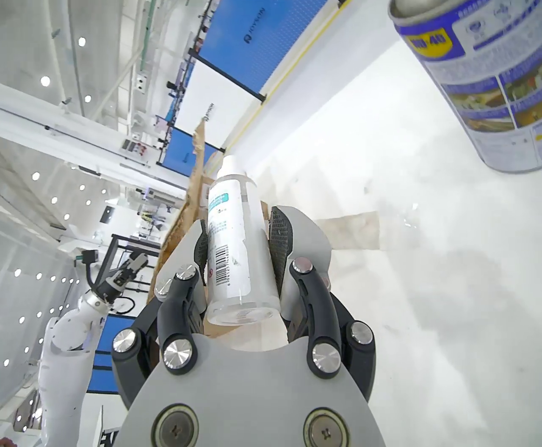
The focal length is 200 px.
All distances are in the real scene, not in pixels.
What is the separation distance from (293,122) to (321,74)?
0.489 metres

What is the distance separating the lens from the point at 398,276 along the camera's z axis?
0.196 meters

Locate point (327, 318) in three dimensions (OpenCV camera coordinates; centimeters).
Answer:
(2.5, 3.3, 6.7)

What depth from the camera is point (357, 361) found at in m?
0.061

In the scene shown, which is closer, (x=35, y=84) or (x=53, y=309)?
(x=35, y=84)

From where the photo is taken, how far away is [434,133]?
19.9 cm

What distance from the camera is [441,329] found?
15.3 cm

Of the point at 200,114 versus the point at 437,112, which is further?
the point at 200,114

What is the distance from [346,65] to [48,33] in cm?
478.2

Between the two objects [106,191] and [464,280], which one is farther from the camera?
[106,191]

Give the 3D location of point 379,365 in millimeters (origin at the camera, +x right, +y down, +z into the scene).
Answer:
(121, 138, 185)

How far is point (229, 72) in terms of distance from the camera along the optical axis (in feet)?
8.798

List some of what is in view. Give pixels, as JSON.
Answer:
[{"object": "taller spray can", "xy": [478, 84]}, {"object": "clear bottle", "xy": [238, 253]}]

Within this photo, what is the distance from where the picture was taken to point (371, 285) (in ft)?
0.709

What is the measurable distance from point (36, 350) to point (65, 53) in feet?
21.620

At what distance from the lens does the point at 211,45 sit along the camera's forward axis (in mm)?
2419

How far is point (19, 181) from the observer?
3.682m

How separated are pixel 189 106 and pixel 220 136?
0.710 meters
